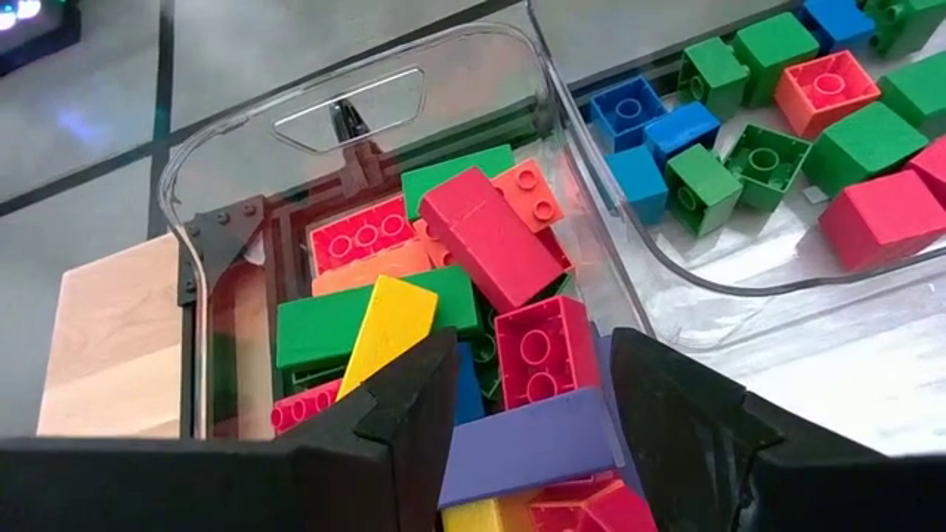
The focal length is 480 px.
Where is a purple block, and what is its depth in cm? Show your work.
Location: (526, 442)
Endpoints: (521, 408), (536, 485)
Size in pixels = sqrt((536 - 521)^2 + (485 - 408)^2) = 78 px
Real size: about 2.3 cm
Depth = focal length * real size / size in pixels = 480 * 2.3 / 78 = 14.2 cm
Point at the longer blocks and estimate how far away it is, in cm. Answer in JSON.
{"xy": [488, 235], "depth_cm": 20.2}
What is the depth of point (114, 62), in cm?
210.5
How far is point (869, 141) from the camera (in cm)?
21.7
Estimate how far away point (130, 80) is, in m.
2.022
